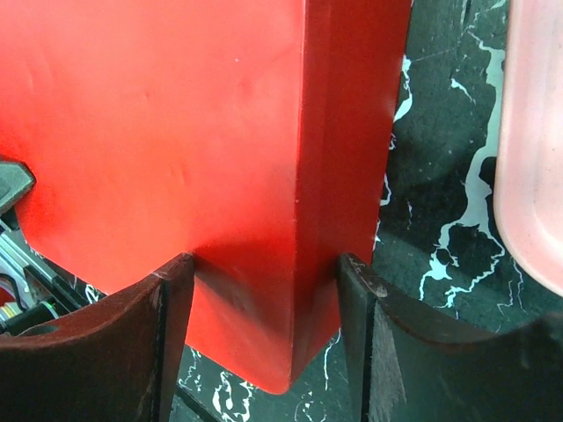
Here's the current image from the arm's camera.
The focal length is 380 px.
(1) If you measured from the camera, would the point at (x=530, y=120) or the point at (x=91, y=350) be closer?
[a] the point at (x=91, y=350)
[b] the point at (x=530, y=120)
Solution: a
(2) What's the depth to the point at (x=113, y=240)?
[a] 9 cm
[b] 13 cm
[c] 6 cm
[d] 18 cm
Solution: d
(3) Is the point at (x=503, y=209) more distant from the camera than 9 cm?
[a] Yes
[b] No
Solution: a
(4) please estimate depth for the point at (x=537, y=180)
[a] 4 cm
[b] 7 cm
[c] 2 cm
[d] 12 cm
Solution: d
